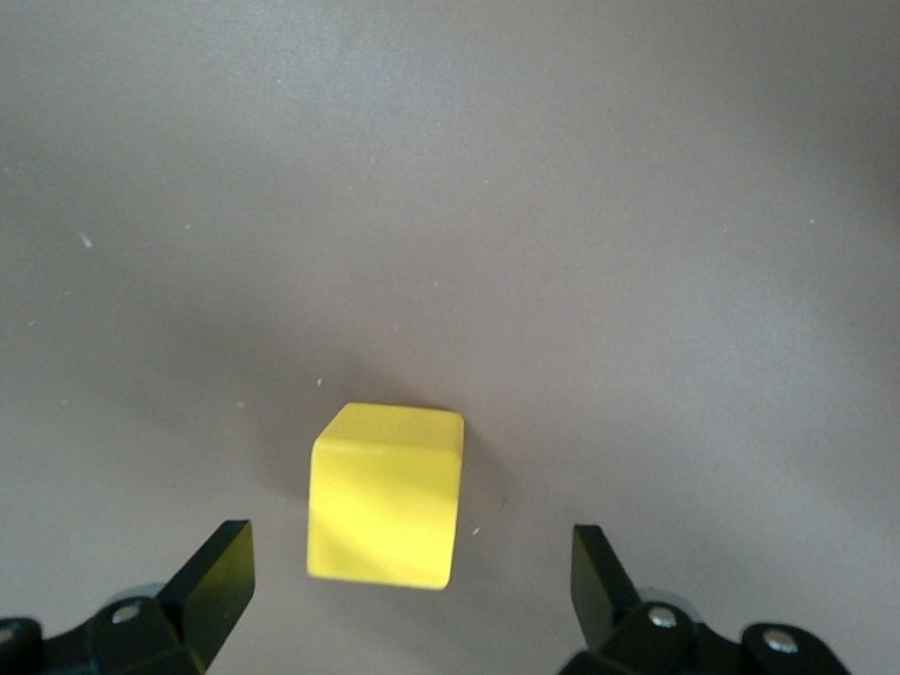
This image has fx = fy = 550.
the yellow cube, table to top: 5 centimeters
